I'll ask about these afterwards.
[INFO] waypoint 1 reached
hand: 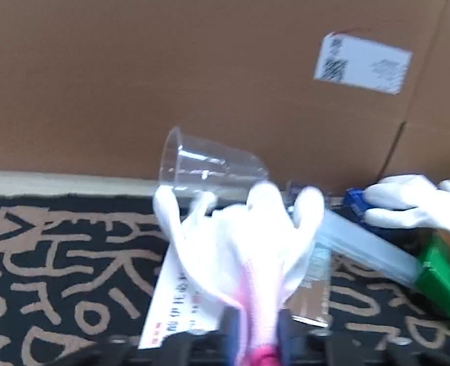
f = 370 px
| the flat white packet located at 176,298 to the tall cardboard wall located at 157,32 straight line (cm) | 18.9 |
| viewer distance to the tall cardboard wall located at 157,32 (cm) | 25.4 |
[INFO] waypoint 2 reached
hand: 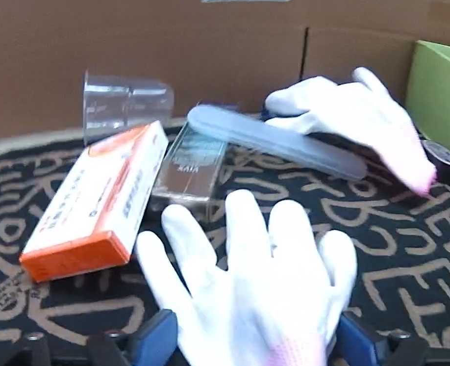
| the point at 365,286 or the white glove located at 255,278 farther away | point at 365,286 |
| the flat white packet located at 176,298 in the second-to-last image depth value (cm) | 17.2 |
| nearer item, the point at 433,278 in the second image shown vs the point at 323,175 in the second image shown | point at 433,278 in the second image shown |
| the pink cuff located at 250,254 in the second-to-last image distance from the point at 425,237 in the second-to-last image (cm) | 19.4 |
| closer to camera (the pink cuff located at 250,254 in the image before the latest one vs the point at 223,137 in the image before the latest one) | pink cuff located at 250,254 in the image before the latest one |
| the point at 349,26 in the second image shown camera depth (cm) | 32.9 |
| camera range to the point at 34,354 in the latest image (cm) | 7.9 |
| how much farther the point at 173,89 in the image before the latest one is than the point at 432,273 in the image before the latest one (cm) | 5.7 |
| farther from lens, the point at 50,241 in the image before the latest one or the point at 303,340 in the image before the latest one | point at 50,241 in the image before the latest one |
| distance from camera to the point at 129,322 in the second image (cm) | 16.7 |
